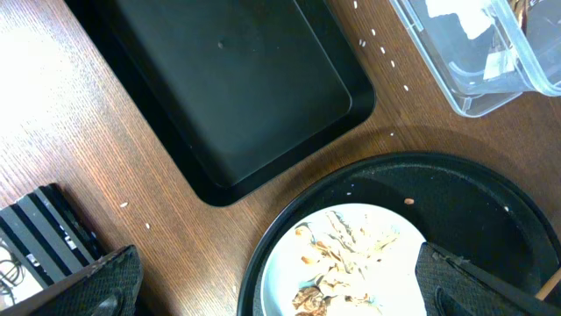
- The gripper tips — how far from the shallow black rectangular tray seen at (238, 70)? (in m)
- Approx. 0.230 m
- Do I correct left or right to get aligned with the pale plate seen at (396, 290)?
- Right
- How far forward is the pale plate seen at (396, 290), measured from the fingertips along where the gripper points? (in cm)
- Approx. 14.7 cm
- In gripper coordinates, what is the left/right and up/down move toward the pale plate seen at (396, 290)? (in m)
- Right 0.129 m, down 0.198 m
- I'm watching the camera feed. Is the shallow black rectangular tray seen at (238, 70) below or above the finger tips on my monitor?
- Above
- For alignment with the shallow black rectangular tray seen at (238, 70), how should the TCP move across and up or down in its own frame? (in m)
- Left 0.042 m, up 0.026 m
